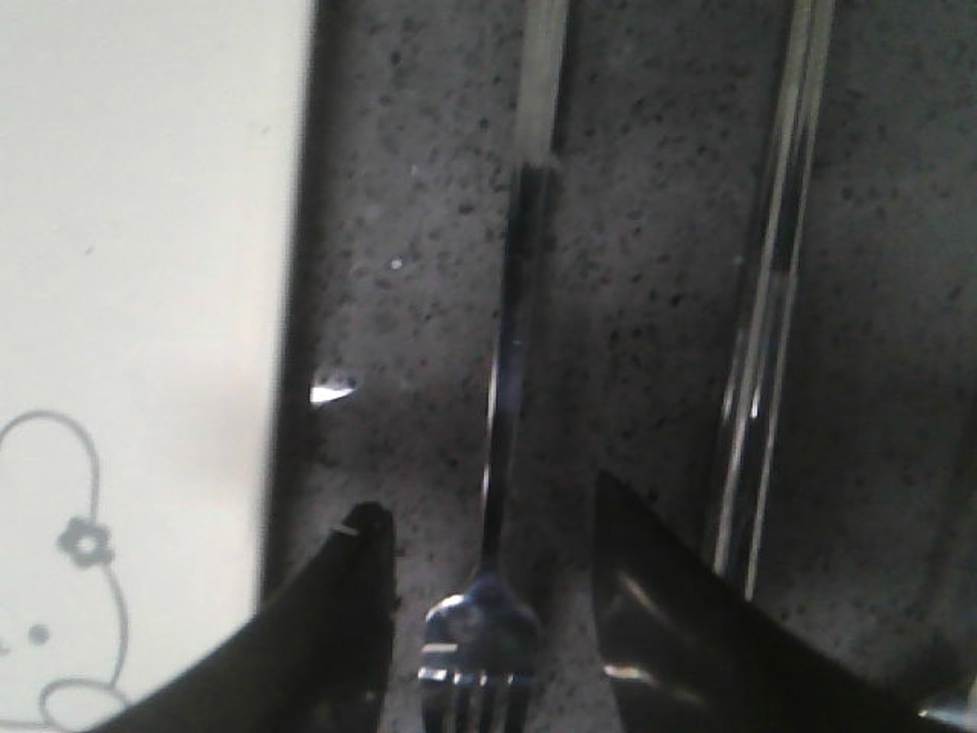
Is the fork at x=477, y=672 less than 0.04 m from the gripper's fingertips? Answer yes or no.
no
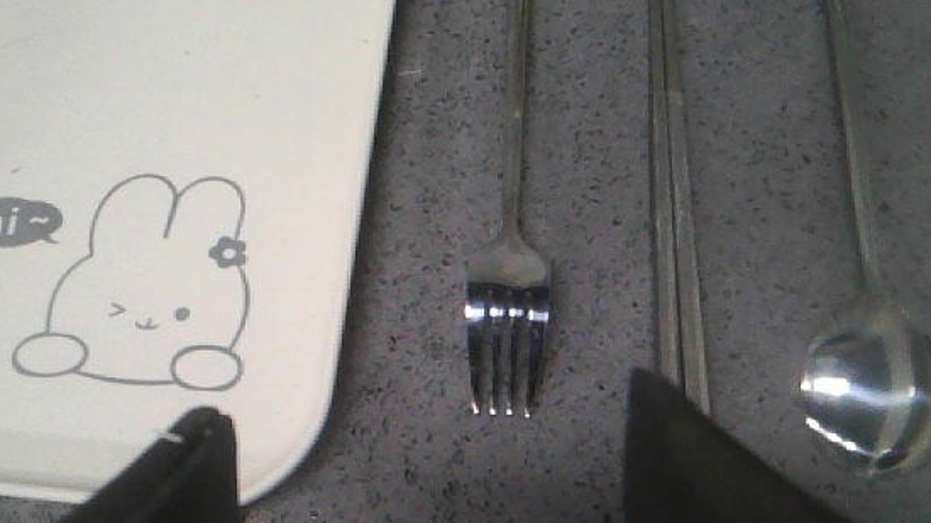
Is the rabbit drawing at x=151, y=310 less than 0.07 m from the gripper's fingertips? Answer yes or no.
no
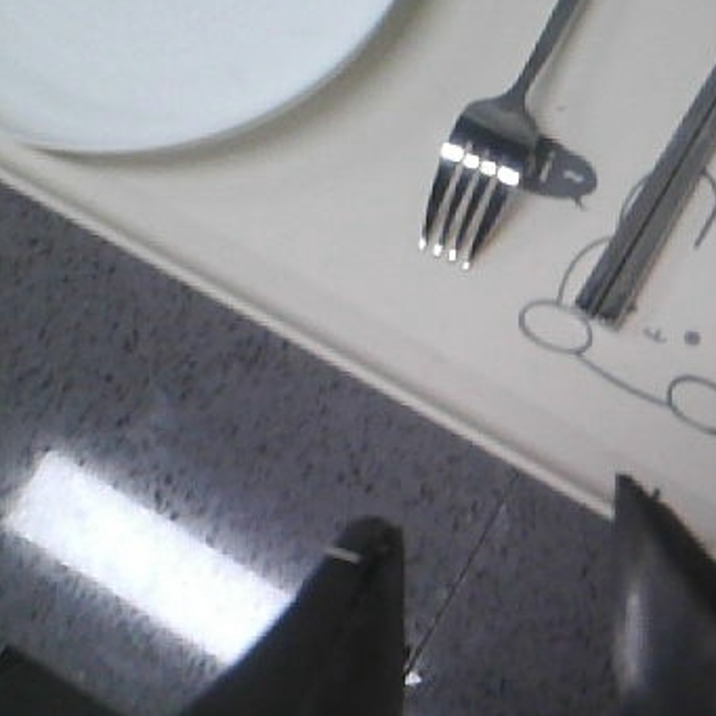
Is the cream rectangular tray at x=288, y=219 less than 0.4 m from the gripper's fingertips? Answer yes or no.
yes
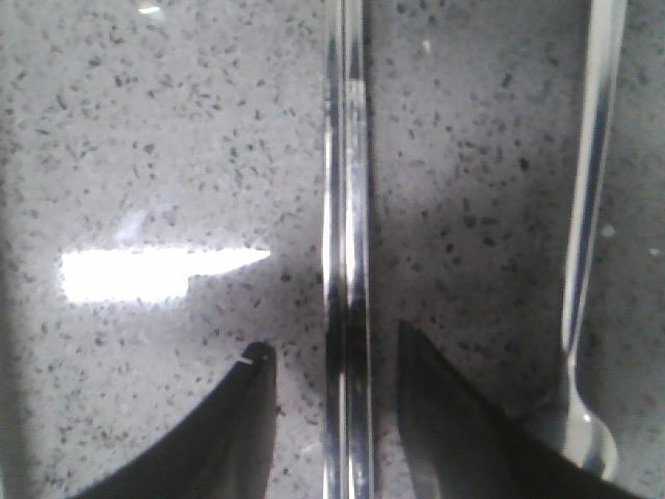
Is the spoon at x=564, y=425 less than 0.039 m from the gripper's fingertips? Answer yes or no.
no
